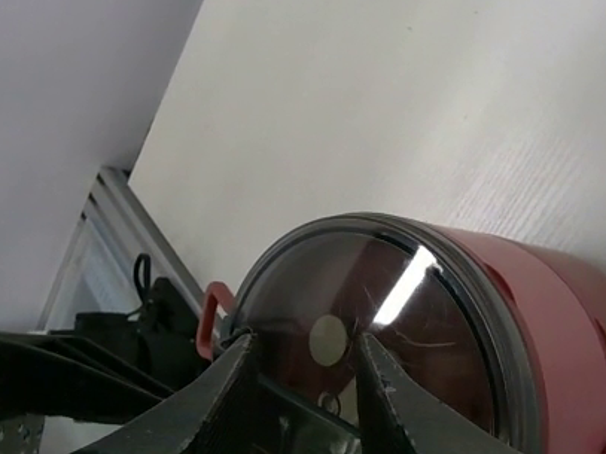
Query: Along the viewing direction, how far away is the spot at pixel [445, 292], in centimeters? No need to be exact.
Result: Depth: 19 centimeters.
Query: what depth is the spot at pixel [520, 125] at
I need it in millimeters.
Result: About 361 millimeters from the camera.
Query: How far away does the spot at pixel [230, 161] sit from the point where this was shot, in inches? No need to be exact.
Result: Its depth is about 22 inches.
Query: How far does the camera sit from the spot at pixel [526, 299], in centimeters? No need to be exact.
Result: 19 centimeters or so.
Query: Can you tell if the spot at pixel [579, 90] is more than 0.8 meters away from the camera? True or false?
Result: false
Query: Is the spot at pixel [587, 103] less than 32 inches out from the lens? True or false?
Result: true
